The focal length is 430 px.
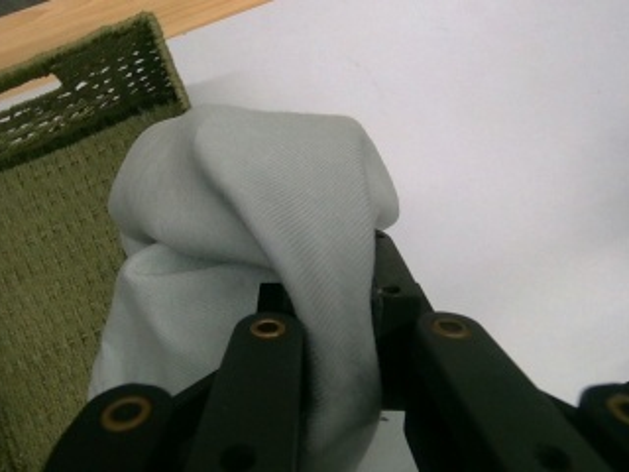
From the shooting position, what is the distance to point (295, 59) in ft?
1.42

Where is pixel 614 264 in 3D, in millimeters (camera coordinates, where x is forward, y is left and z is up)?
(449, -305, -29)

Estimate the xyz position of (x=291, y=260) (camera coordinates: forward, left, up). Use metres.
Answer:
(0.083, 0.005, -0.005)

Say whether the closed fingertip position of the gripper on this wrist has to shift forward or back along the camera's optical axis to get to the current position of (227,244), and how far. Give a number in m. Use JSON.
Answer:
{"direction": "back", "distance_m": 0.019}

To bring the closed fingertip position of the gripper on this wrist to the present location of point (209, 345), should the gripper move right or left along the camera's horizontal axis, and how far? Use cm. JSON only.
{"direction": "left", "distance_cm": 3.2}

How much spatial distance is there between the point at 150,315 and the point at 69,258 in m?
0.32

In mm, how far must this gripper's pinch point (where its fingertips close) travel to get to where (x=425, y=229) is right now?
332

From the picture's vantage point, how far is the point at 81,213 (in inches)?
15.01

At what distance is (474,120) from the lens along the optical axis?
0.45 meters

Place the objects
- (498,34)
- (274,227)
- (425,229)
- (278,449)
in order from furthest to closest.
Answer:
(498,34)
(425,229)
(274,227)
(278,449)

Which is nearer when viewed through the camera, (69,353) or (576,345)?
(69,353)

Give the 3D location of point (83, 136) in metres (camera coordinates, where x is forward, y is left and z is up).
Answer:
(0.388, 0.217, 0.093)

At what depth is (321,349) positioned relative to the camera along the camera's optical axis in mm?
81

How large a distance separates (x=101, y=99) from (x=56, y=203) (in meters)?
0.11

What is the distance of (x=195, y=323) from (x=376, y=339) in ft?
0.18

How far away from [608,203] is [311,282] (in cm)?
48.5

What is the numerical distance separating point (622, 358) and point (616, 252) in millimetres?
106

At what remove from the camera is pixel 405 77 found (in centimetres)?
44.5

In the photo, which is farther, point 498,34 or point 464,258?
point 498,34

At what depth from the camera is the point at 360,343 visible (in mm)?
82

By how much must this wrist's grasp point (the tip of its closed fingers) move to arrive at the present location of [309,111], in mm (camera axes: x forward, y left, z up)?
(313, 9, 132)

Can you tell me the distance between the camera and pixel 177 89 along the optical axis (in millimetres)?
290

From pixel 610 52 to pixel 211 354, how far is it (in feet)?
1.82

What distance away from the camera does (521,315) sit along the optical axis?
0.43 m

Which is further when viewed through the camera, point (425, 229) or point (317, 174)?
point (425, 229)

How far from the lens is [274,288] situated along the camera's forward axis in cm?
9.3

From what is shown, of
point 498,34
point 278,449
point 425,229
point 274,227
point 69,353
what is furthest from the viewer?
point 498,34
